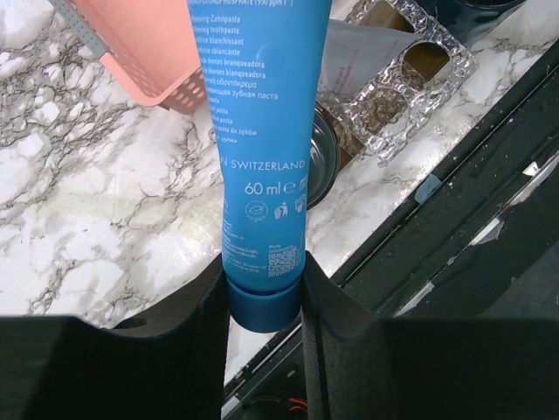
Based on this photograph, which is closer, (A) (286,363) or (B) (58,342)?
(B) (58,342)

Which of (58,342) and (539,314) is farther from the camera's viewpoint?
(539,314)

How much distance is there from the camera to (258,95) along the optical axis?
0.079 m

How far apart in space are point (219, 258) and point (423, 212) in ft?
0.957

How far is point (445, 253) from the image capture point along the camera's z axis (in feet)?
1.186

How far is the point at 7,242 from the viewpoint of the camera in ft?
1.304

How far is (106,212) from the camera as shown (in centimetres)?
38.7

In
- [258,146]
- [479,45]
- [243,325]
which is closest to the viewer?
[258,146]

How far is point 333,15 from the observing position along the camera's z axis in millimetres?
356

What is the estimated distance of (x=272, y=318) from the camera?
0.118 metres

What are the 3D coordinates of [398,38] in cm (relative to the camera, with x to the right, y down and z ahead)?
(6.1, -9.2, 17.9)

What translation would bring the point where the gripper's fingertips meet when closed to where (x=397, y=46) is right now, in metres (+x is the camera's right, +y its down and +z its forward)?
(0.070, -0.111, 0.038)

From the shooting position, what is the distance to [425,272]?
1.193ft

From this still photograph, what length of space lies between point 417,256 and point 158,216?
0.287 m

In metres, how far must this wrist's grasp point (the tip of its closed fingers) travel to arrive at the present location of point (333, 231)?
0.229

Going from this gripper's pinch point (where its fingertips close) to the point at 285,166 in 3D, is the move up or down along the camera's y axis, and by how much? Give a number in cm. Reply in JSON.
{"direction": "up", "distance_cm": 3.1}

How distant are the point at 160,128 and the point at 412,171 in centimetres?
27.8

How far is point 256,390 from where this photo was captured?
378 mm

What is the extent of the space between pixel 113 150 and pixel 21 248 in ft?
0.532

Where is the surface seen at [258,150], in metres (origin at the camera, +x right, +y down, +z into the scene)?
(-0.006, -0.016, 0.085)

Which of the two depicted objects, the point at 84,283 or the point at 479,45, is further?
the point at 84,283

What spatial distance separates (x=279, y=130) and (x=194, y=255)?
32.1cm

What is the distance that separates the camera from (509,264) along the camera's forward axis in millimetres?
355

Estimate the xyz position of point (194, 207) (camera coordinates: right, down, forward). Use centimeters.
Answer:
(-9.8, -0.7, 37.9)

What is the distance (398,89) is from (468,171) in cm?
15.5

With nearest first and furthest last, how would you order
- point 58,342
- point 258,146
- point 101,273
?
1. point 58,342
2. point 258,146
3. point 101,273

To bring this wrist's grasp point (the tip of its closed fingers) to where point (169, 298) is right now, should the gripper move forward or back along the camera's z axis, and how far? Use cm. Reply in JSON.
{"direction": "back", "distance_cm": 5.7}
